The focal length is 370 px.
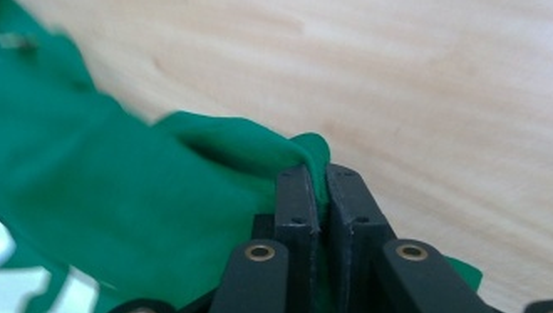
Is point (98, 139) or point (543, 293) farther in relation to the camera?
point (98, 139)

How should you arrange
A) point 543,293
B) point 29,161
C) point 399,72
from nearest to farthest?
point 543,293 → point 29,161 → point 399,72

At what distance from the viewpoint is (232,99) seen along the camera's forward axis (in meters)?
0.160

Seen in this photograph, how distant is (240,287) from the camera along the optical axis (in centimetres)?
5.9

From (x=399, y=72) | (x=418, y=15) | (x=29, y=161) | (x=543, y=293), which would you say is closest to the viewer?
(x=543, y=293)

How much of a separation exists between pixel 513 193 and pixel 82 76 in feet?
0.614

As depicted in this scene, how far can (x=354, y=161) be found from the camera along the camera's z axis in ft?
0.454

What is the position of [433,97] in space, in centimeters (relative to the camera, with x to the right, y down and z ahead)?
(6.6, -2.5, 15.2)

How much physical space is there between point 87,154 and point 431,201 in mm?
124

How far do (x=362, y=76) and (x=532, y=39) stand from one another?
83 millimetres

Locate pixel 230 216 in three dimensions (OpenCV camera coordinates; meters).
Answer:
(-0.013, 0.018, 0.106)

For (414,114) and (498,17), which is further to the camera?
(498,17)

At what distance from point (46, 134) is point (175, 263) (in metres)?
0.090

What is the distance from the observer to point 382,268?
67 mm

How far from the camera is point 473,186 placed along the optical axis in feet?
0.424

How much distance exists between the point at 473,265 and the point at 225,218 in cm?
8.0

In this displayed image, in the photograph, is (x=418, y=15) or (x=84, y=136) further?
(x=418, y=15)

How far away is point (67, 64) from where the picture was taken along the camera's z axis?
0.576ft

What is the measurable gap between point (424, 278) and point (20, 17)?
0.231 meters

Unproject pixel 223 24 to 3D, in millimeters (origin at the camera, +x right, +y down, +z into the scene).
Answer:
(-27, -67, 188)

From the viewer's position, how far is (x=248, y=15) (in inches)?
7.51

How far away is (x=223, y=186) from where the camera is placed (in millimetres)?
117

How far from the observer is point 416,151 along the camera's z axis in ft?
0.455
